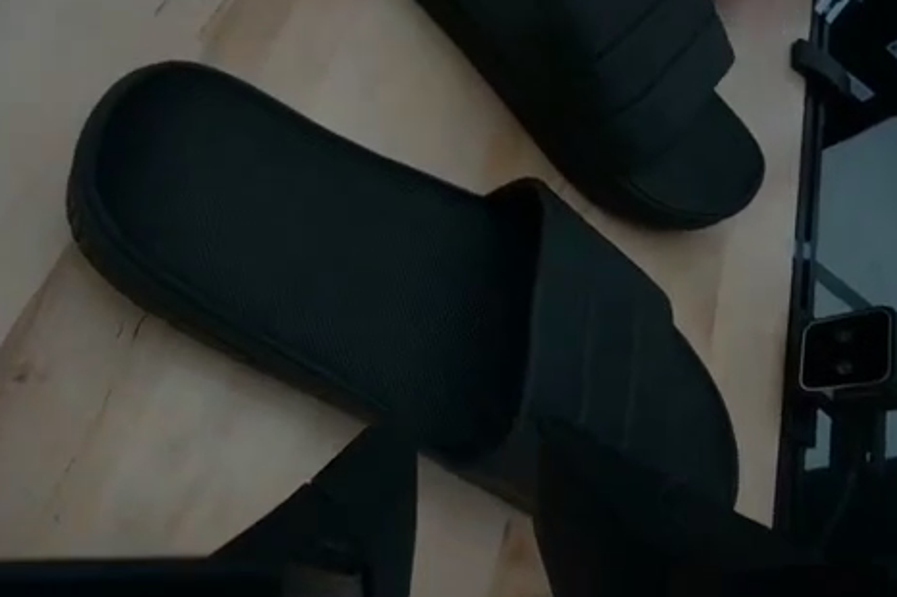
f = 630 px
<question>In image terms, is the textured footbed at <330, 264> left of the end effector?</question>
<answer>Yes</answer>
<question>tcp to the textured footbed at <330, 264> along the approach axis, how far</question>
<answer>0.106 meters</answer>
